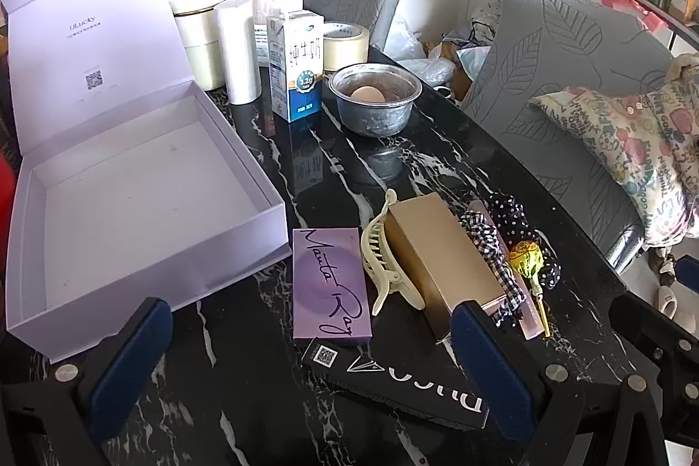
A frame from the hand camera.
Q: Tell me how far into the scene the gold box at (442, 257) sits, measured from the camera.
A. 643 millimeters B. 121 millimeters C. 211 millimeters D. 369 millimeters
A: C.
Q: Edge to edge, how wide is the milk carton at (296, 73)?
A. 13 millimeters B. 60 millimeters C. 28 millimeters
A: B.
Q: Which object lies further away from the lens, the purple card box at (330, 284) or the black marble table at (255, 425)?
A. the purple card box B. the black marble table
A: A.
Q: What's the distance from my viewpoint to the milk carton at (296, 73)?
A. 231 millimeters B. 340 millimeters
A: B.
Q: Of the two, the long black box at (392, 375) and the open lilac box at (134, 205), which is closest to the camera?
A. the long black box B. the open lilac box
A: A.
